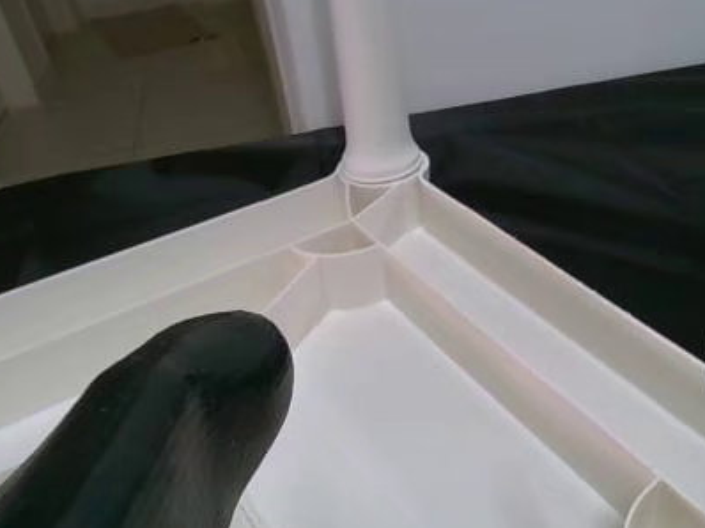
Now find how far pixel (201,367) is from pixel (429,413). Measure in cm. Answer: distance from pixel (429,413) to pixel (201,367) is roughly 21.5 cm
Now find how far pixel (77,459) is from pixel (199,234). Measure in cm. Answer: distance from pixel (199,234) to pixel (77,459) is roughly 32.0 cm
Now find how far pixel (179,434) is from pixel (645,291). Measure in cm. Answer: distance from pixel (645,291) to pixel (179,434) is roughly 29.6 cm
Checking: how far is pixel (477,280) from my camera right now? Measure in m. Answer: The camera is separated from pixel (477,280) by 0.336 m.
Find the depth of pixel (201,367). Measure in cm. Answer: From the lens, pixel (201,367) is about 8.2 cm away.
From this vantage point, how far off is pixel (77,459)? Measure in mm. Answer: From where the picture was taken, pixel (77,459) is about 65 mm away.
